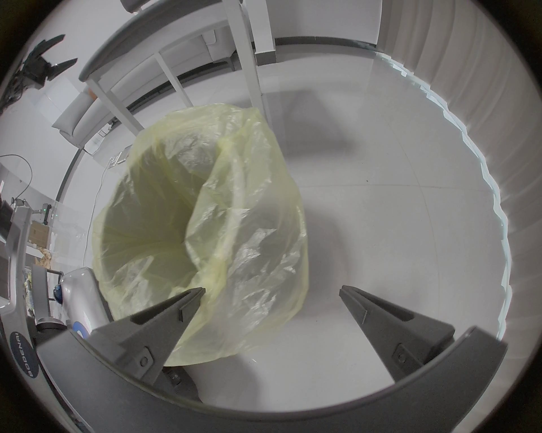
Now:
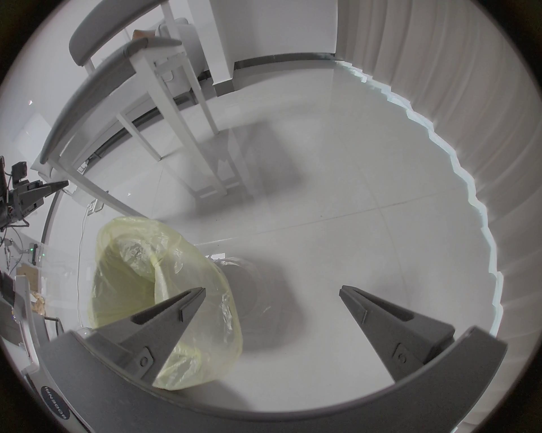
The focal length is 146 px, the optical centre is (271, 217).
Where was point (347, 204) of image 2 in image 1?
[390, 175]
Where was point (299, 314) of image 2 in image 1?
[337, 277]
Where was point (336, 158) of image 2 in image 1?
[380, 133]
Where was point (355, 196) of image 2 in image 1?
[398, 170]
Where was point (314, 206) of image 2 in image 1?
[360, 170]
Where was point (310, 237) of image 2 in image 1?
[355, 198]
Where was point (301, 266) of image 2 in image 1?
[344, 225]
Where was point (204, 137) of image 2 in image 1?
[245, 98]
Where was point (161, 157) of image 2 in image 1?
hidden
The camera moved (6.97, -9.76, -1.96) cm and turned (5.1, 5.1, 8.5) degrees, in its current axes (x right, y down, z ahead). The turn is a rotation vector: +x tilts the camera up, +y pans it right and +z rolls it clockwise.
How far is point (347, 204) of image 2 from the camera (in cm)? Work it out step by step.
Same point in image 1: (390, 175)
Lens distortion: too large to triangulate
Depth by eye ≈ 40.2 cm
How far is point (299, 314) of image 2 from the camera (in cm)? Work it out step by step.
Same point in image 1: (337, 277)
Lens distortion: too large to triangulate
Depth by eye ≈ 30.8 cm
